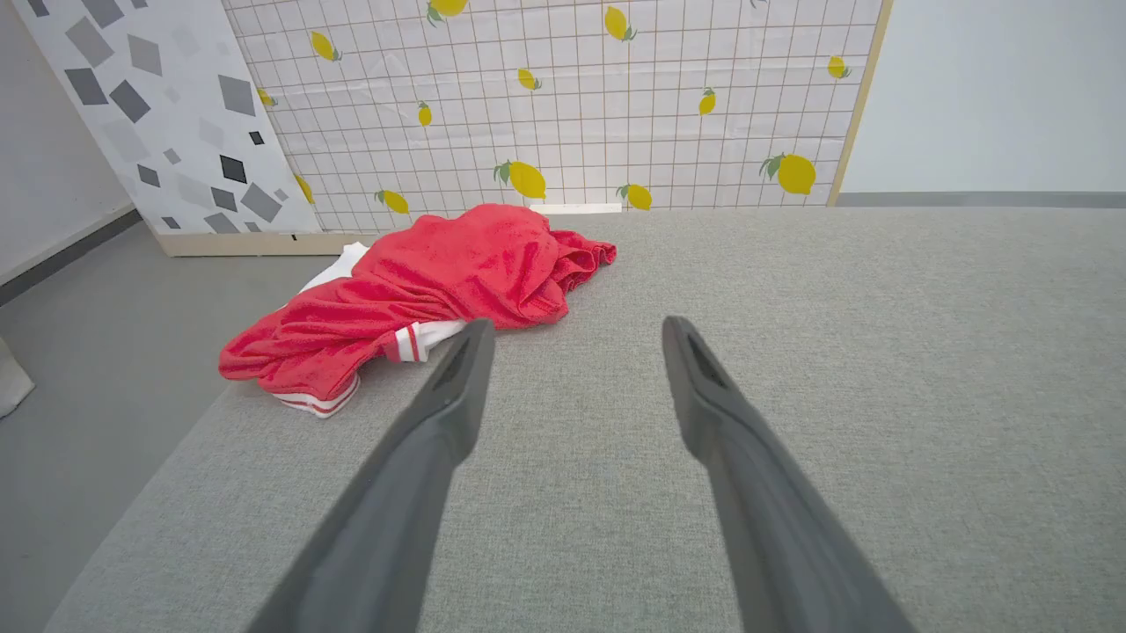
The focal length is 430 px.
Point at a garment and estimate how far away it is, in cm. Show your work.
Location: (439, 278)
Edges: (225, 378), (574, 232)
Apparent size = √((574 − 225)² + (378 − 232)²) = 378 px
Physical size ≈ 28.9 cm
Distance = focal length × physical size / apparent size = 430 × 28.9 / 378 = 32.9 cm
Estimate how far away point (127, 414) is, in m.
0.79
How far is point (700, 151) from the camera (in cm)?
88.8
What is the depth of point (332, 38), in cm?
82.5
